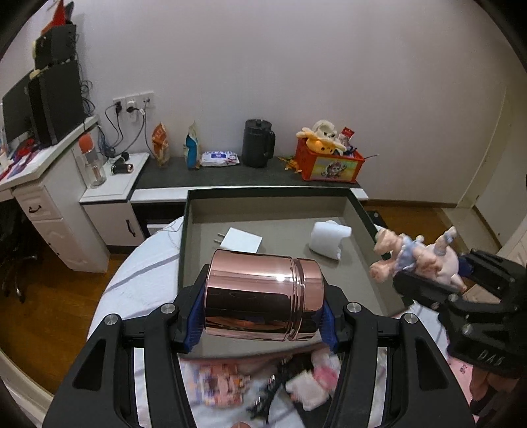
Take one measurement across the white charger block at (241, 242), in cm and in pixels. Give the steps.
Actual span: about 5.1 cm
Endpoints: (224, 237), (258, 248)
Span in the image = sqrt((258 - 224)^2 + (248 - 237)^2) = 36 px
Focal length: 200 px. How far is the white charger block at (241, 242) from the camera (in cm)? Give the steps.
Depth = focal length * actual span / span in the image = 200 * 5.1 / 36 = 28.3 cm
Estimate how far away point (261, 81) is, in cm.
84.3
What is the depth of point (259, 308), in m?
0.081
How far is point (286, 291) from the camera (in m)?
0.085
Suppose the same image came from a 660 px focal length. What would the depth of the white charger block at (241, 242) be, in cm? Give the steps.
Depth = focal length * actual span / span in the image = 660 * 5.1 / 36 = 93.5 cm
